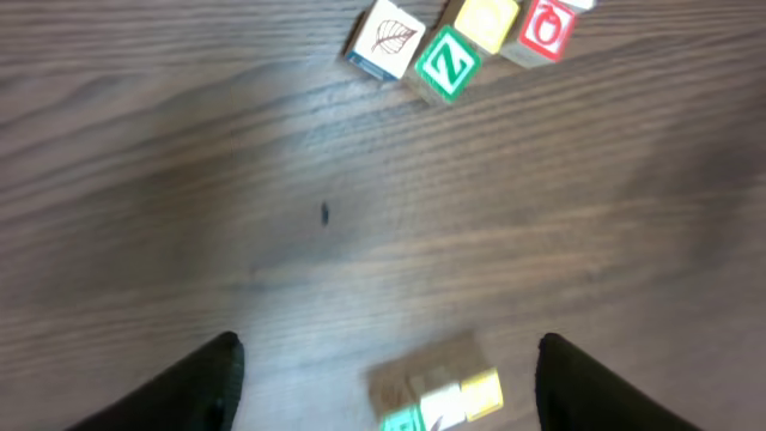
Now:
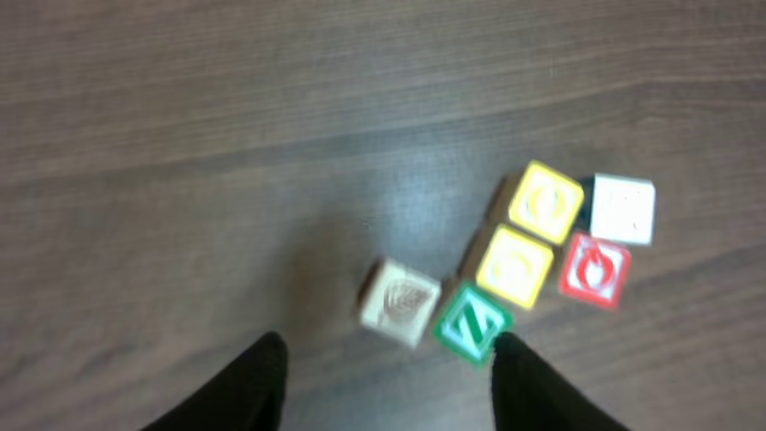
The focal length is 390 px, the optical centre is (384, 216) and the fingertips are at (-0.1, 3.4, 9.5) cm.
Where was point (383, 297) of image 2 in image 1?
[375, 29]
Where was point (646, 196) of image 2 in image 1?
out of view
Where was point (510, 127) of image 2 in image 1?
out of view
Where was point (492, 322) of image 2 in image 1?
[465, 63]
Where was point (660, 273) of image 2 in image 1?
[587, 52]
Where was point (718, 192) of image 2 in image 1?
out of view
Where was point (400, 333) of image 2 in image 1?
[387, 63]
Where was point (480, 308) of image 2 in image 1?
[456, 49]
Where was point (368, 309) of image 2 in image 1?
[361, 39]
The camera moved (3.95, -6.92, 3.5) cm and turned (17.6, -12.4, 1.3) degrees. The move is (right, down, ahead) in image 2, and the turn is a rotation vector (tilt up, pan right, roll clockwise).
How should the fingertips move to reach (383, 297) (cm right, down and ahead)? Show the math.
Match in image 1: (375, 29)
Lens distortion: small
Corrected for the turn = (375, 29) rotated by (-17.6, 12.4, -1.3) degrees = (455, 159)
Disparity in y = 159 - 297 = -138 px
Pixels from centre = 159 - 216 = -57 px
Depth = (focal length * move down - pixels from centre * move ahead) / disparity = (390 * (-6.92) - (-57) * 3.5) / (-138) = (-2698.8 - (-199.5)) / (-138) = -2499.3 / (-138) = 18.1 cm
Right of the camera = (x - centre x) * depth / focal length = (383 - 384) * 18.1 / 390 = 0.0 cm
Down from the camera = (y - centre y) * depth / focal length = (297 - 216) * 18.1 / 390 = 3.8 cm
From the fingertips = (right, down, depth) - fingertips = (0.0, 3.8, 18.1) - (-0.1, 3.4, 9.5) = (0.1, 0.4, 8.6) cm
Is that point where the fingertips would close? no
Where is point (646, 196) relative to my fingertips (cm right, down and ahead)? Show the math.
Match in image 1: out of view, so can't triangulate
Estimated depth ≈ 18.8 cm
Right of the camera ≈ 12.8 cm
Down from the camera ≈ -1.0 cm
From the fingertips = (right, down, depth) - fingertips = (12.8, -1.0, 18.8) - (-0.1, 3.4, 9.5) = (12.9, -4.4, 9.3) cm
Is that point where the fingertips would close? no
